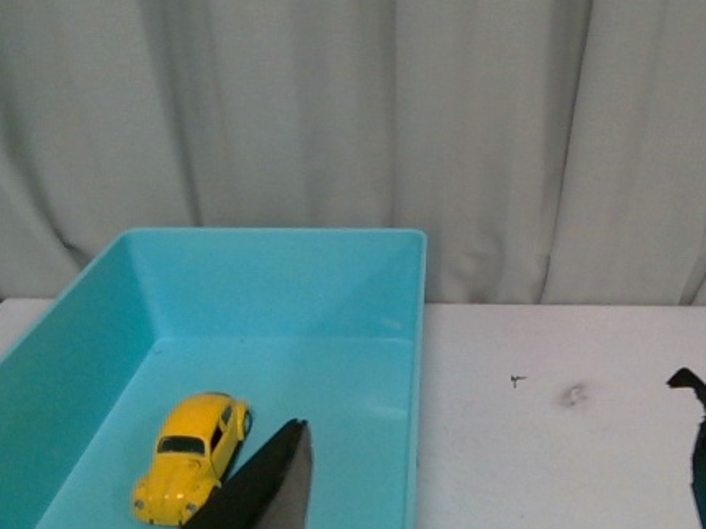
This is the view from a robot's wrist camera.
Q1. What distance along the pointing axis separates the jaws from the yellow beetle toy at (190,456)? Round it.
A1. 8 in or so.

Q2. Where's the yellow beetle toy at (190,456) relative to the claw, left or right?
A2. The yellow beetle toy at (190,456)? left.

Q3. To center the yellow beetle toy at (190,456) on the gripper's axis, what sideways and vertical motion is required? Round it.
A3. The gripper should go 6 in to the left and 8 in down.

